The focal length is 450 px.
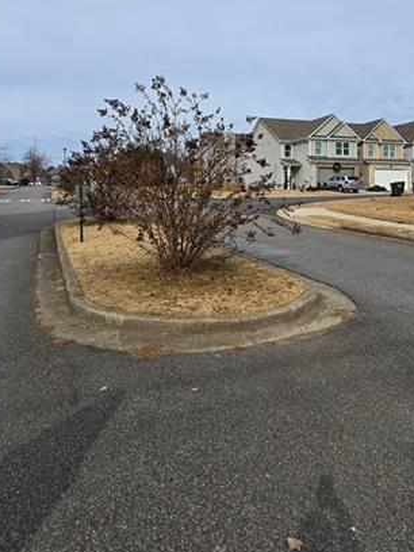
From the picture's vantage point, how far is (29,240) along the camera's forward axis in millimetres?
12263

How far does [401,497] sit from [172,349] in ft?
7.79

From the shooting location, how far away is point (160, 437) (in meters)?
3.14

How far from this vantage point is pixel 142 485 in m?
2.72

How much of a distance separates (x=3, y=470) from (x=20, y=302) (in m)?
3.76

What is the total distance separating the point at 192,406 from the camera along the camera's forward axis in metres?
3.50

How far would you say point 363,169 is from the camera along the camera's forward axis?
47298mm

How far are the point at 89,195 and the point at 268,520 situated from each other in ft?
21.9

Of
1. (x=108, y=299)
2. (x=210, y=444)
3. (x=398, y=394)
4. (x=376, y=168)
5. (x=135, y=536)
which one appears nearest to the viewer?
(x=135, y=536)

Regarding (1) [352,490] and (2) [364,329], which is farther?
(2) [364,329]

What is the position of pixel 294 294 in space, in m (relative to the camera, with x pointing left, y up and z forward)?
(-1.12, -0.19, 5.82)

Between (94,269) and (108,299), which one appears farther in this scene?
(94,269)

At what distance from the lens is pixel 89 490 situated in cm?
268

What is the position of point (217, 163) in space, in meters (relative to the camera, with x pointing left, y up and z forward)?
(-0.14, 1.53, 5.80)

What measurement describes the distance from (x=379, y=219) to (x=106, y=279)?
1224cm

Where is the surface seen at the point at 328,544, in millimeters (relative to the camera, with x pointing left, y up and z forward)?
(-560, -1183, 2318)

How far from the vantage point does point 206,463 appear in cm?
289

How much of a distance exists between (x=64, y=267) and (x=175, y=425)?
17.0 ft

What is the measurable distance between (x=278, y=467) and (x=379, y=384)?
141 cm

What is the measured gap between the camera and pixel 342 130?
45849 millimetres

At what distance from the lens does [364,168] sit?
47.3 m

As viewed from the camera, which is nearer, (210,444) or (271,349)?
(210,444)

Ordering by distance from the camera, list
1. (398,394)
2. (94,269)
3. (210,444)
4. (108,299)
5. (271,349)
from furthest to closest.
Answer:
1. (94,269)
2. (108,299)
3. (271,349)
4. (398,394)
5. (210,444)
